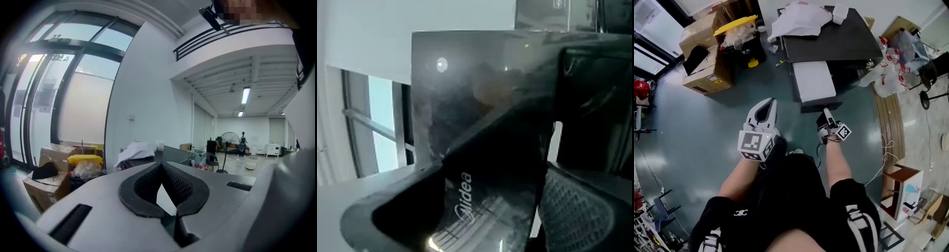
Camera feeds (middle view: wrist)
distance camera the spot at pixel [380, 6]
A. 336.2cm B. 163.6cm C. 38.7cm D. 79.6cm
B
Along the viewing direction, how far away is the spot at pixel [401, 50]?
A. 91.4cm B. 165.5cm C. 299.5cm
B
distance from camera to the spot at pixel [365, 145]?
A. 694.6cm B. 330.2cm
B
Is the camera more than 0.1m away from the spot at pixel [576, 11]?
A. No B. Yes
B
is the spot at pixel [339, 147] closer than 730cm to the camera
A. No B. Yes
B
